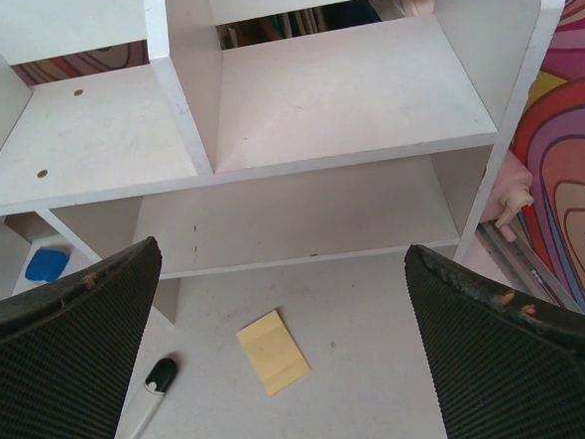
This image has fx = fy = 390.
The approach-axis offset between the TCP and the yellow sticky note located at [275, 357] is 6.2 centimeters.
In the photo, the yellow sticky note located at [275, 357] is found to the left of the gripper.
